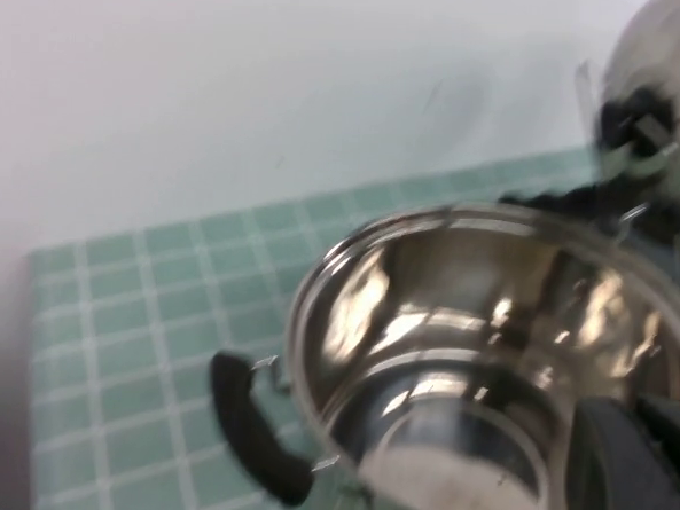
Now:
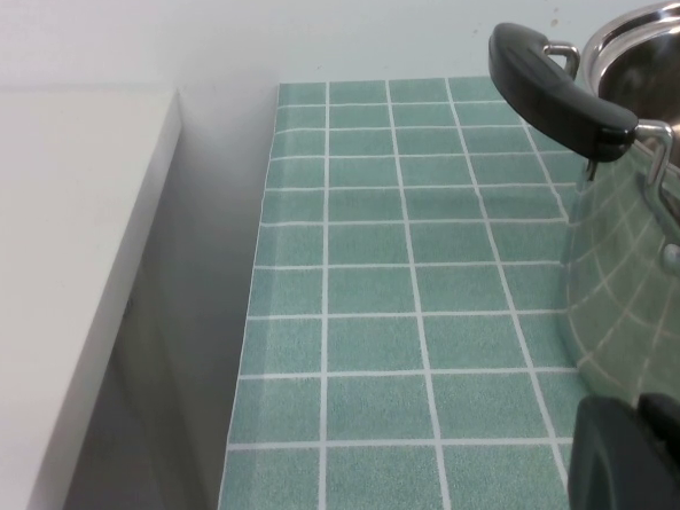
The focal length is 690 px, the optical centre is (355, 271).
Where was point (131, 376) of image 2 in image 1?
out of view
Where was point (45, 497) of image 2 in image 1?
out of view
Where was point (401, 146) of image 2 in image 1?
[163, 312]
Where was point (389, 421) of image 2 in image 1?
out of view
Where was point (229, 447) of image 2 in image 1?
out of view
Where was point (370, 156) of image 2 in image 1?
[136, 331]
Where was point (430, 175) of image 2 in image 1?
[193, 343]
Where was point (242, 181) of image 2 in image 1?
[15, 337]
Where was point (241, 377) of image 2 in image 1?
out of view
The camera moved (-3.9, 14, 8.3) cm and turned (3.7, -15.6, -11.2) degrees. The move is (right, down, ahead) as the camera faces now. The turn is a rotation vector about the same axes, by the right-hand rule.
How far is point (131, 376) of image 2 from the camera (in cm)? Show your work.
Match in image 1: out of view, so can't triangulate
Depth ≈ 60.2 cm
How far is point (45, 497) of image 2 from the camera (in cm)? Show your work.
Match in image 1: out of view, so can't triangulate
Depth ≈ 28.3 cm
